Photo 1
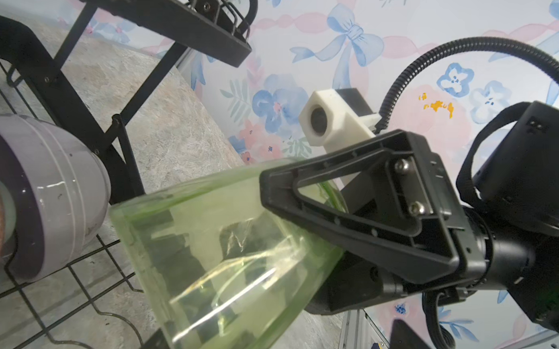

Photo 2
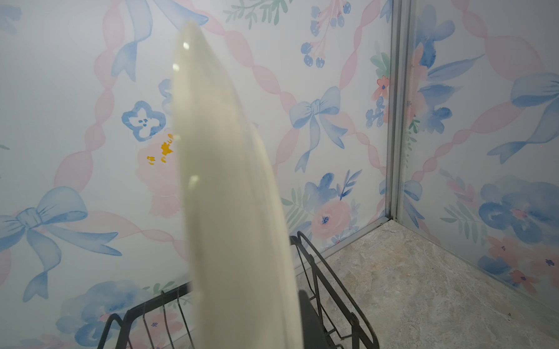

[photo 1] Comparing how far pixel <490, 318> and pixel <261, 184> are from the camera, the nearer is pixel <261, 184>.
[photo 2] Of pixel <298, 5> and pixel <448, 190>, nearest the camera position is pixel <298, 5>.
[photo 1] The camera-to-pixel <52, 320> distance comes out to 0.225 meters.
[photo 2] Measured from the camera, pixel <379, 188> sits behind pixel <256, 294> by 0.614 meters.
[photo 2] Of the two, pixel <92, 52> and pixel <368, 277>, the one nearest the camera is pixel <92, 52>.
